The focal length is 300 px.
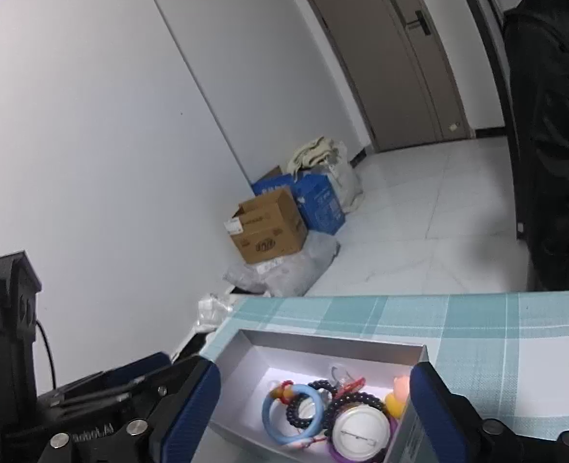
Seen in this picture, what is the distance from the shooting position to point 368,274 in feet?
3.511

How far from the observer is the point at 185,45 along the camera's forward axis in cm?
119.1

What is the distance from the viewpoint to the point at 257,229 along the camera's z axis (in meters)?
1.181

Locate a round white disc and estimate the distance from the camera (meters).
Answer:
[361,431], 0.167 meters

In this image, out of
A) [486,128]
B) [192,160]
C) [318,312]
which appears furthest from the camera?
[486,128]

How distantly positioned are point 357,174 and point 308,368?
2056 mm

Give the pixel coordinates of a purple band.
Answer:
(343,460)

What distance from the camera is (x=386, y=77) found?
206.5 centimetres

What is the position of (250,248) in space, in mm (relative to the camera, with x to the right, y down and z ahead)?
(-139, 66, 1227)

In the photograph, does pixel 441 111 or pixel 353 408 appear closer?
pixel 353 408

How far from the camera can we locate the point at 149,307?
3.262ft

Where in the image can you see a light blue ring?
(270, 414)

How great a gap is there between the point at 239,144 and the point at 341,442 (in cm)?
140.7

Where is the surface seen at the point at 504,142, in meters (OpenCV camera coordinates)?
(1.516, -0.723, 1.653)

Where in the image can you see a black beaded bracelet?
(304, 411)

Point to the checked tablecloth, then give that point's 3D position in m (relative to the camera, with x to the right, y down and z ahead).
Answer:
(479,326), at (0.174, 0.079, 0.217)

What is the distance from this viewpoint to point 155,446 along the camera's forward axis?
0.059 metres

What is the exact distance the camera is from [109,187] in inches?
36.45

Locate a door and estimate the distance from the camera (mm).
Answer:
(386,49), 1923 mm

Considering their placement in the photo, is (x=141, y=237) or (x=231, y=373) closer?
(x=231, y=373)

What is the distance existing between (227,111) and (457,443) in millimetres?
1512

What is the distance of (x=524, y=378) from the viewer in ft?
0.492

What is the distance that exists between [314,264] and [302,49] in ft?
5.598
